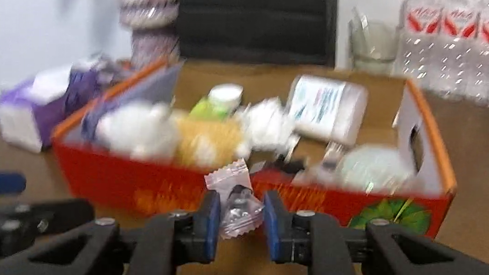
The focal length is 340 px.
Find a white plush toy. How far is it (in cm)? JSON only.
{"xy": [139, 131], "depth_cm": 25.3}
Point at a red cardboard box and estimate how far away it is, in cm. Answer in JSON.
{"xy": [397, 119], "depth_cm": 39.7}
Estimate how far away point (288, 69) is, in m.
0.416
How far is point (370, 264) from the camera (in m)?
0.081
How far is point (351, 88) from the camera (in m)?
0.357
